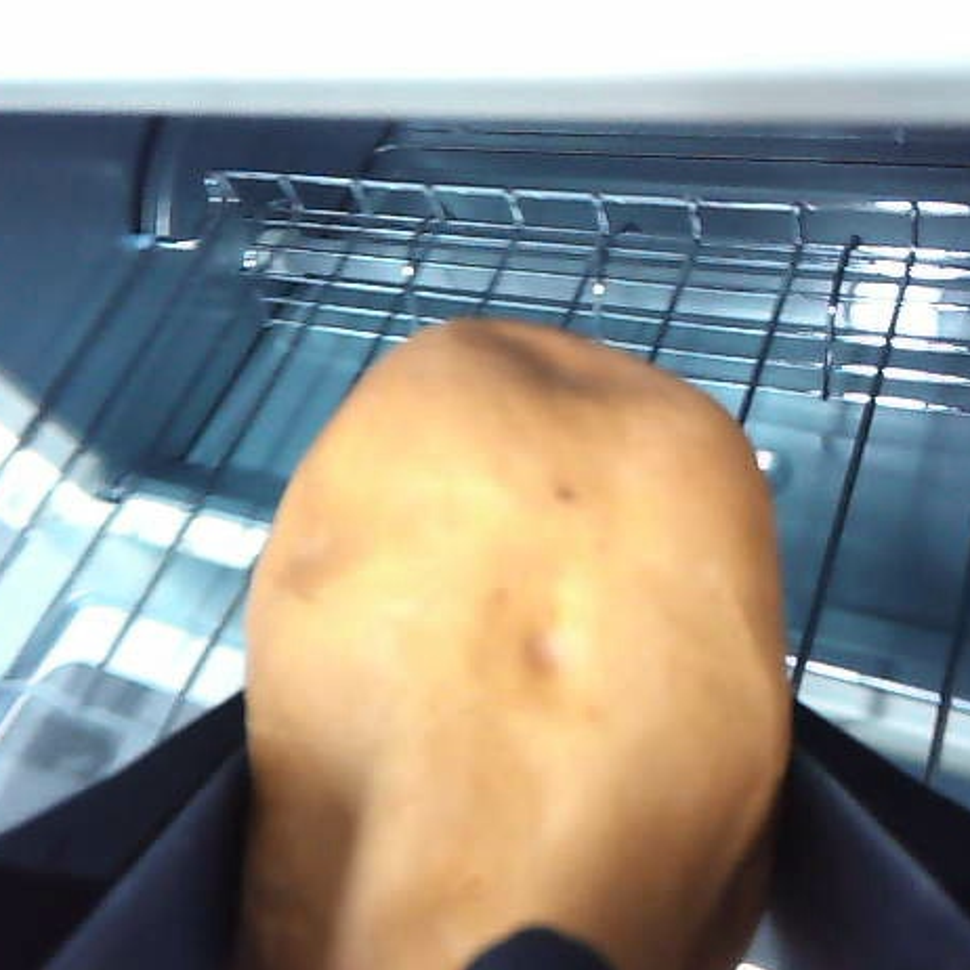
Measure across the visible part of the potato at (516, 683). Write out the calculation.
Physical size ≈ 6.0 cm
Edges: (516, 324), (516, 929)
Size in pixels = 929 - 324 = 605 px
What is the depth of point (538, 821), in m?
0.08
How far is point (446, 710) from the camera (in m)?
0.08
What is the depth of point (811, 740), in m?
0.11
